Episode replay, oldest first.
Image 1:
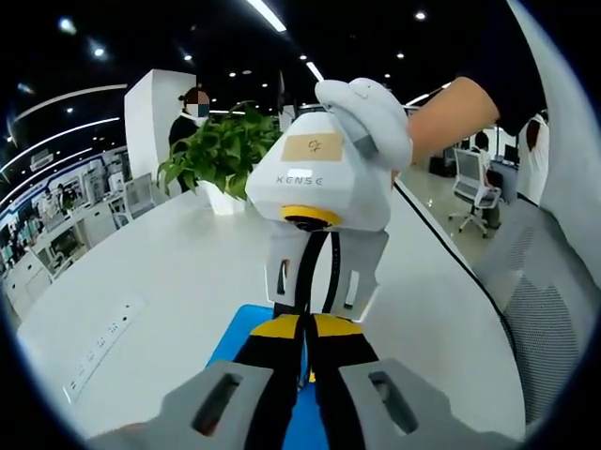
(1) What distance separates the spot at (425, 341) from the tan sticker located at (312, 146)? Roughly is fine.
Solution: 25 cm
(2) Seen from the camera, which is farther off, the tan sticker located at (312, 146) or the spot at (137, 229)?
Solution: the spot at (137, 229)
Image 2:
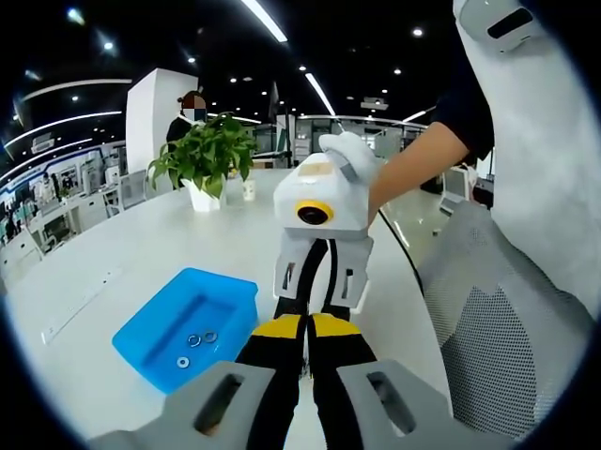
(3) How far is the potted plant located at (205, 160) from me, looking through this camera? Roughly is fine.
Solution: 53 cm
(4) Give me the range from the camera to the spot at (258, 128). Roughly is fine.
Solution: 496 cm
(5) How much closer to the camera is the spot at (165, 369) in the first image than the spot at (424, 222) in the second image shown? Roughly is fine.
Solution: 256 cm
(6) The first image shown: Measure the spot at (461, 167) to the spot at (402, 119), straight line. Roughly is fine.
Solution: 256 cm
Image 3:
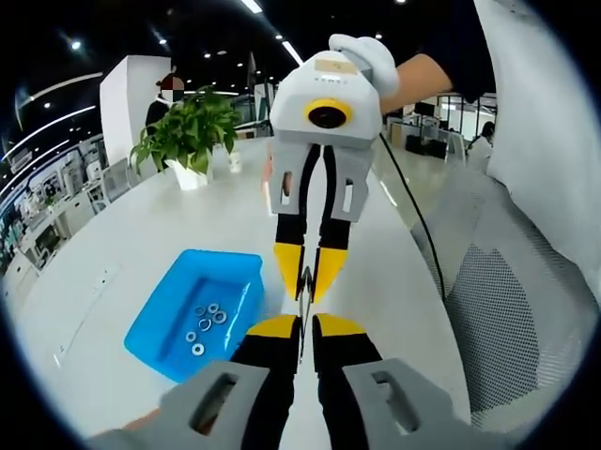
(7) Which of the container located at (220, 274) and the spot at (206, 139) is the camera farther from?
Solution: the spot at (206, 139)
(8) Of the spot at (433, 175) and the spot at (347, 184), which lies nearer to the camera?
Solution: the spot at (347, 184)
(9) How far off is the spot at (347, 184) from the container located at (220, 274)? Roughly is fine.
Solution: 21 cm
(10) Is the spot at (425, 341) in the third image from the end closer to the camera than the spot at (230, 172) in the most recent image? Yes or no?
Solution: yes
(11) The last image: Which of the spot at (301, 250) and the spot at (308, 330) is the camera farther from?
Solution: the spot at (308, 330)
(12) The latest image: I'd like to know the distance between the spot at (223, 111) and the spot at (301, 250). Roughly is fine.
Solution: 59 cm
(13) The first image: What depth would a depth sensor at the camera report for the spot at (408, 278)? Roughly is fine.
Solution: 28 cm
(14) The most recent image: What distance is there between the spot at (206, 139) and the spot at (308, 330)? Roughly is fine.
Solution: 57 cm
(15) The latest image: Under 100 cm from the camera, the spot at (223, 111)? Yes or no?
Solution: yes
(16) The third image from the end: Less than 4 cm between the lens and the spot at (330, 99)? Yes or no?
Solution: no
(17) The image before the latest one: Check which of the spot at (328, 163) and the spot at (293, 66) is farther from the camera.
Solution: the spot at (293, 66)
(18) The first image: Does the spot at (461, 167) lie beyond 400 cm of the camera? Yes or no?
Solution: no
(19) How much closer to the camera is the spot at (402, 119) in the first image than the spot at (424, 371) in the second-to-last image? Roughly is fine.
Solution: 8 cm
